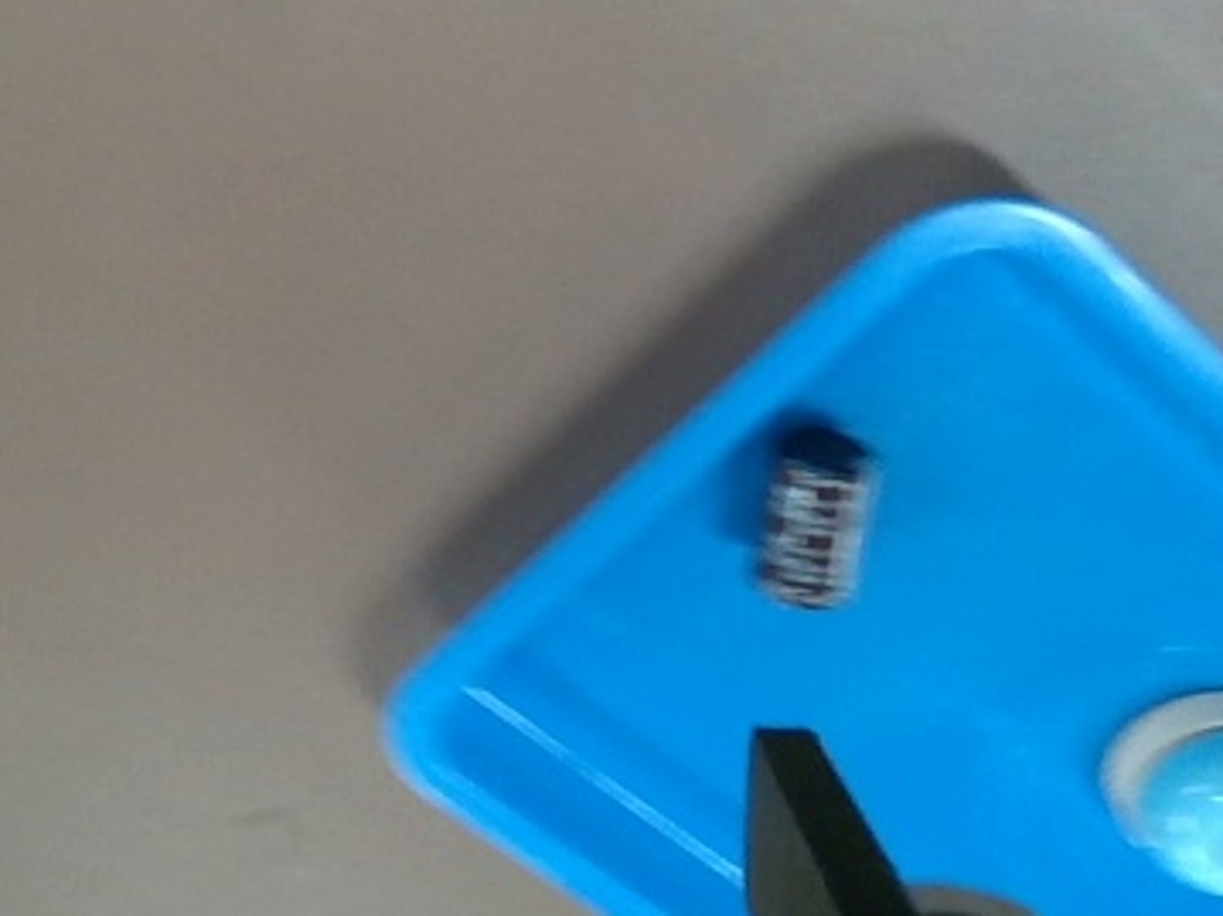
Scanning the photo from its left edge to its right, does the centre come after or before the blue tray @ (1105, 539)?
Before
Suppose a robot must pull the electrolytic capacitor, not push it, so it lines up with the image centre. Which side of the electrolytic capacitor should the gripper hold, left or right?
Left
